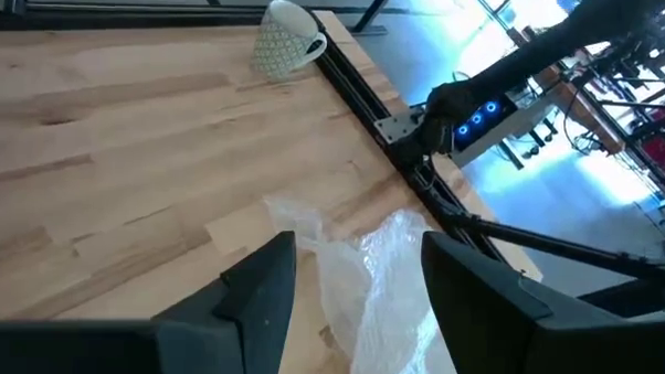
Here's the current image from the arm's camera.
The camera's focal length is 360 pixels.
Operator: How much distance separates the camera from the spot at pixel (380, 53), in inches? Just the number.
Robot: 104.9
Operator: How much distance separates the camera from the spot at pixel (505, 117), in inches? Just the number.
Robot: 80.4
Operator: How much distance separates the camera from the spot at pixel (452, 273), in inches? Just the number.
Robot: 3.4
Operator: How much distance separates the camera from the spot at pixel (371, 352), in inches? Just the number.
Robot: 17.2
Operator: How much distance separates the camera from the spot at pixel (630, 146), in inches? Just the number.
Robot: 66.4
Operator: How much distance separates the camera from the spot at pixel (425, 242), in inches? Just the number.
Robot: 4.1
